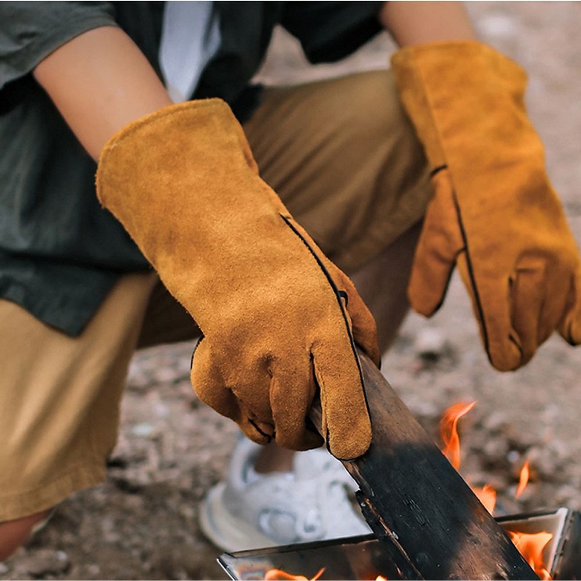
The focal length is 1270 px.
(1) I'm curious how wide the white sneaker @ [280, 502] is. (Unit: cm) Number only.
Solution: 10
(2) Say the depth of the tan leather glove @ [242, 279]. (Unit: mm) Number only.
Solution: 946
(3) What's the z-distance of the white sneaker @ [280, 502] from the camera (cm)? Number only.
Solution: 128
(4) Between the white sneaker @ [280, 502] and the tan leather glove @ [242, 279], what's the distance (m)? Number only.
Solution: 0.40
